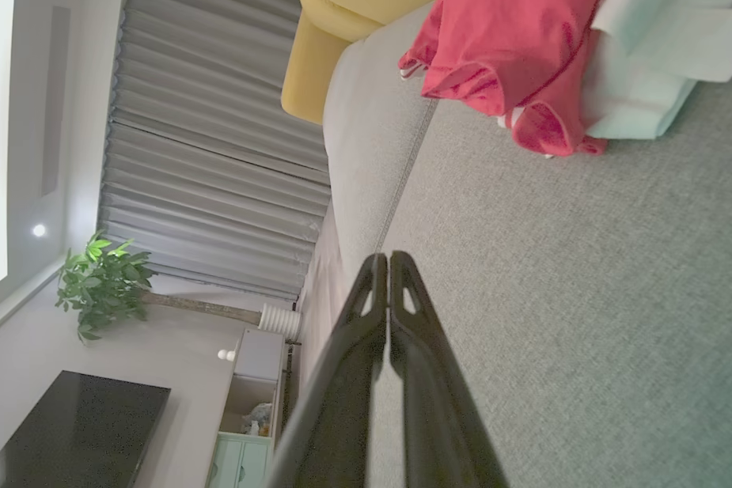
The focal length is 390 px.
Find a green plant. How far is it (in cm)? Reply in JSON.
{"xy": [104, 275], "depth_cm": 294.1}
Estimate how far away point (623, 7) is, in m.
0.130
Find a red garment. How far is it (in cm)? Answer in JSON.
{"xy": [512, 71], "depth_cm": 14.3}
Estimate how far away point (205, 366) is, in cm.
304.4
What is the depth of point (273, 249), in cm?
396.3
